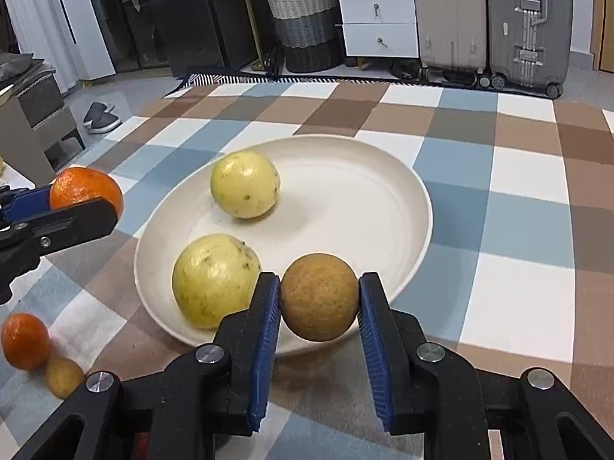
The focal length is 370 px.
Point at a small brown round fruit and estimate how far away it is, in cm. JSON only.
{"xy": [319, 296], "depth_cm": 11.9}
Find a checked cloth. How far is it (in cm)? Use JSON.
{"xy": [540, 236], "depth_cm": 25.3}
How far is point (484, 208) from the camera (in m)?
0.290
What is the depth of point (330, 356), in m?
0.215
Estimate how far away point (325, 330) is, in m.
0.120
